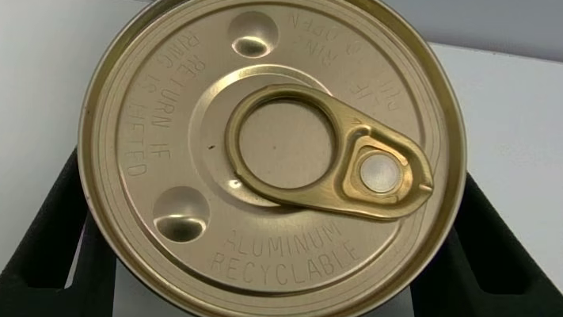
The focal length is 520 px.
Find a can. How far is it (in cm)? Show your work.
Location: (273, 131)
Opposite edges: (77, 149), (465, 149)
Apparent size = 465 − 77 = 388 px
Physical size ≈ 6.8 cm
Depth = focal length × physical size / apparent size = 520 × 6.8 / 388 = 9.1 cm
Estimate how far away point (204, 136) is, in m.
0.091
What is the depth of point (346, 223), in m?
0.087
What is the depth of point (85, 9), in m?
0.153
